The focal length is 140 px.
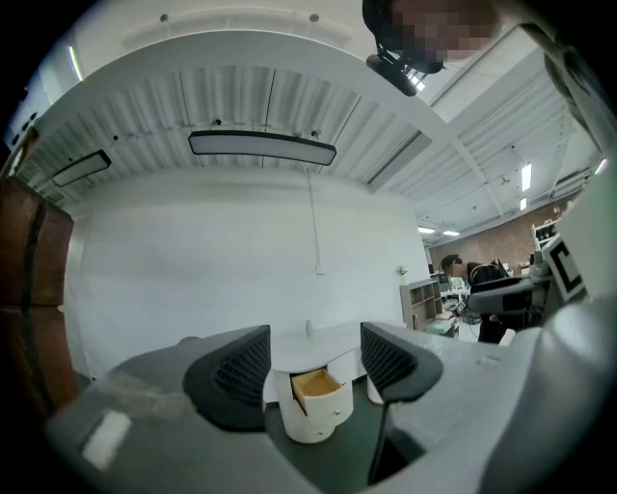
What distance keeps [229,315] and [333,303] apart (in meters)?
0.951

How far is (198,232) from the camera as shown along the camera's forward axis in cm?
111.9

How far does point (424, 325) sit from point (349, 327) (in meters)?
1.276

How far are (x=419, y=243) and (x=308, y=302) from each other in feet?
7.139

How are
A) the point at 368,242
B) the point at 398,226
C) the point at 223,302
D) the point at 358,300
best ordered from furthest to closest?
the point at 398,226, the point at 368,242, the point at 358,300, the point at 223,302

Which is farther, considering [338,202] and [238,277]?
[338,202]

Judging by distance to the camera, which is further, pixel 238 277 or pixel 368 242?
pixel 368 242

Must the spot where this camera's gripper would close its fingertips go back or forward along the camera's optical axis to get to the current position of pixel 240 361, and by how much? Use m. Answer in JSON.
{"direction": "back", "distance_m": 0.052}

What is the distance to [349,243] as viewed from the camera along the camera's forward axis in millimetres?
1646

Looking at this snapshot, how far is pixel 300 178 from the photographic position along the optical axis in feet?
5.449

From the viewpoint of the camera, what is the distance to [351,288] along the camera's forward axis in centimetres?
150.5

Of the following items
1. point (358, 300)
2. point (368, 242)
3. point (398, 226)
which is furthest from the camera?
point (398, 226)

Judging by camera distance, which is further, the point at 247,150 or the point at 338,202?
the point at 338,202

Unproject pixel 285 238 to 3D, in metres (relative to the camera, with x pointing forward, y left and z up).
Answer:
(1.400, 0.273, 0.114)

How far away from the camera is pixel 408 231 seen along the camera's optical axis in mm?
2156

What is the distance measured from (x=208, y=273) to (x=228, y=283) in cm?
19.8

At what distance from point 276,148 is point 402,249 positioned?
2055 millimetres

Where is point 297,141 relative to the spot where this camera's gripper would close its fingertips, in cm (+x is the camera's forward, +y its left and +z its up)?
(83.5, 13.2, 88.2)

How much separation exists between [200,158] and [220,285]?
4.503 ft

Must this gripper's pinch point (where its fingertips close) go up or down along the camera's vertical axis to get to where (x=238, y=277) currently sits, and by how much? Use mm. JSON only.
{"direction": "down", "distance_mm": 179}

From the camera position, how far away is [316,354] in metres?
0.769

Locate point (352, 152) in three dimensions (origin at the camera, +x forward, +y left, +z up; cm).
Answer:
(145.7, -44.3, 112.3)

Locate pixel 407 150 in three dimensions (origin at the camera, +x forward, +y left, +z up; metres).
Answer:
(1.312, -1.079, 1.152)

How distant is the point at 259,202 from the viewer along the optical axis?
1402 millimetres

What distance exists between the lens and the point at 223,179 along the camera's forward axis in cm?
132.3

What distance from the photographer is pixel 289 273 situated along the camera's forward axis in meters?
1.322

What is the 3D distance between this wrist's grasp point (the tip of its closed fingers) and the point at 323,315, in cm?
134.6
